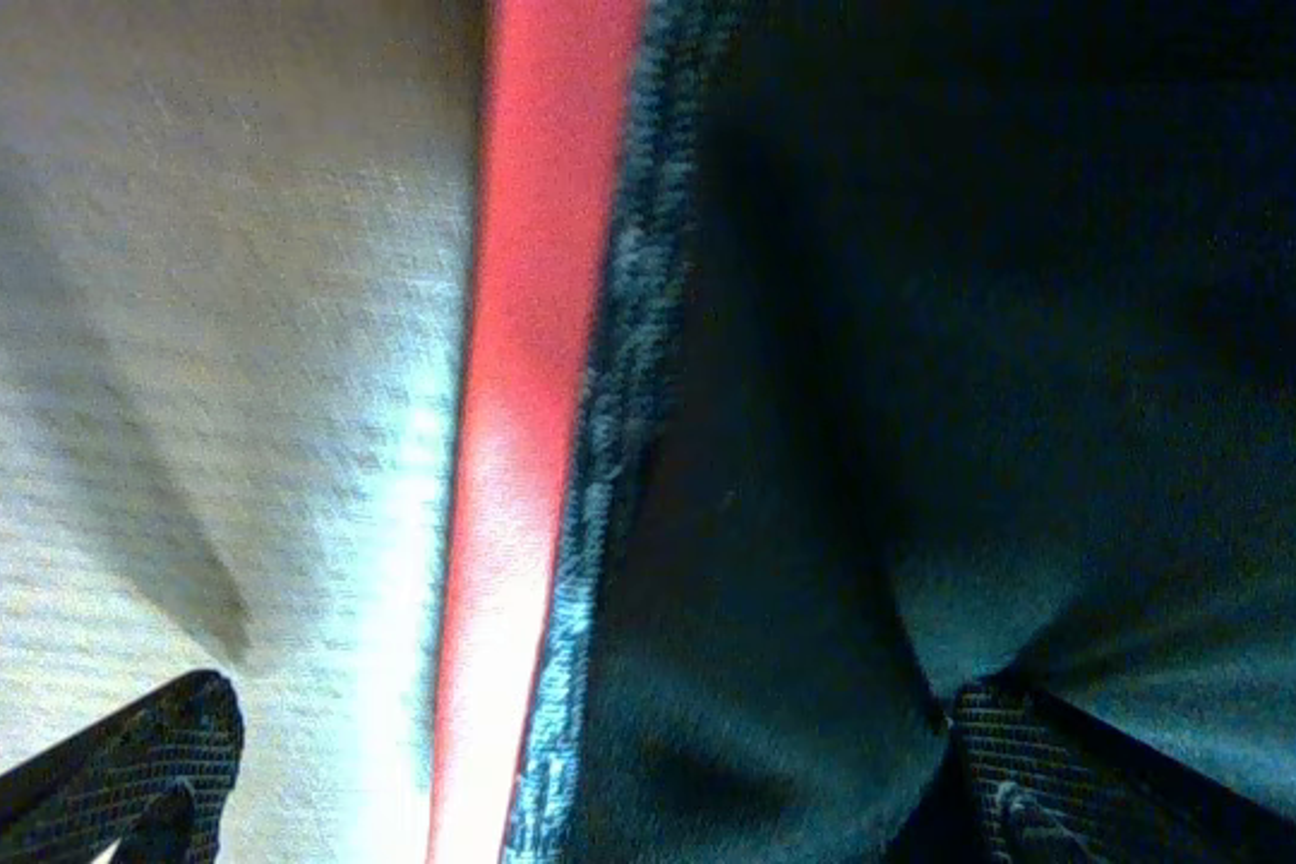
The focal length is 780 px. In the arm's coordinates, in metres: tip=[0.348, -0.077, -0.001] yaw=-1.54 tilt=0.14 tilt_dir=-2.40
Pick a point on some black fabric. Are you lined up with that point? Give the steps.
Black fabric: at (1006, 457)
Going straight down, the gripper lands at: (583, 671)
Offset right in the picture: about 0.048 m
Offset up in the picture: about 0.031 m
Picture right, in the arm's axes = (cos(yaw), sin(yaw)) = (cos(-1.54), sin(-1.54)) = (0.031, -1.000)
Picture up, in the arm's axes = (-sin(yaw), cos(yaw)) = (1.000, 0.031)
Move = offset right * picture right + offset up * picture up = 0.048 * (0.031, -1.000) + 0.031 * (1.000, 0.031) = (0.032, -0.047) m
New position = tip + move = (0.348, -0.077) + (0.032, -0.047) = (0.380, -0.124) m
Length of the move = sqrt(0.032^2 + (-0.047)^2) = 0.057 m
Lined up (within 0.02 m)? 0.057 >= 0.02, so no
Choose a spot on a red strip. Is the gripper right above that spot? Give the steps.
Red strip: at (565, 39)
Going straight down, the gripper lands at: (583, 671)
Offset right in the picture: about -0.002 m
Offset up in the picture: about 0.073 m
Picture right, in the arm's axes = (cos(yaw), sin(yaw)) = (cos(-1.54), sin(-1.54)) = (0.031, -1.000)
Picture up, in the arm's axes = (-sin(yaw), cos(yaw)) = (1.000, 0.031)
Move = offset right * picture right + offset up * picture up = -0.002 * (0.031, -1.000) + 0.073 * (1.000, 0.031) = (0.073, 0.004) m
New position = tip + move = (0.348, -0.077) + (0.073, 0.004) = (0.421, -0.073) m
Length of the move = sqrt(0.073^2 + 0.004^2) = 0.073 m
Lined up (within 0.02 m)? 0.073 >= 0.02, so no
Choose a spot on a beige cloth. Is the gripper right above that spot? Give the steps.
Beige cloth: at (147, 181)
Going straight down, the gripper lands at: (583, 671)
Offset right in the picture: about -0.039 m
Offset up in the picture: about 0.061 m
Picture right, in the arm's axes = (cos(yaw), sin(yaw)) = (cos(-1.54), sin(-1.54)) = (0.031, -1.000)
Picture up, in the arm's axes = (-sin(yaw), cos(yaw)) = (1.000, 0.031)
Move = offset right * picture right + offset up * picture up = -0.039 * (0.031, -1.000) + 0.061 * (1.000, 0.031) = (0.060, 0.041) m
New position = tip + move = (0.348, -0.077) + (0.060, 0.041) = (0.408, -0.036) m
Length of the move = sqrt(0.060^2 + 0.041^2) = 0.073 m
Lined up (within 0.02 m)? 0.073 >= 0.02, so no
